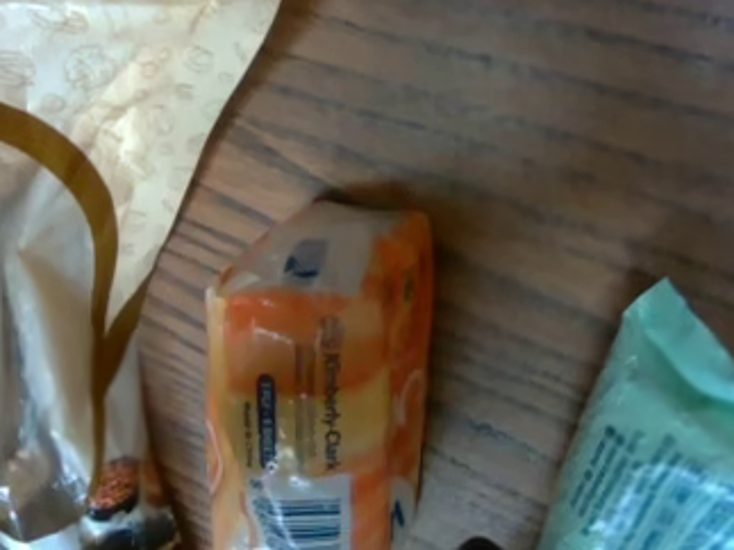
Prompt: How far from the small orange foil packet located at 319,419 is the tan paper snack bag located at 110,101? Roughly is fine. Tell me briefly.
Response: Looks like 3 inches.

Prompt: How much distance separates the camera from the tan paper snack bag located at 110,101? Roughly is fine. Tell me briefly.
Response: About 5 inches from the camera.

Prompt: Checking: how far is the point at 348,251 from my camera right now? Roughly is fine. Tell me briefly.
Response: The camera is 4 inches from the point at 348,251.

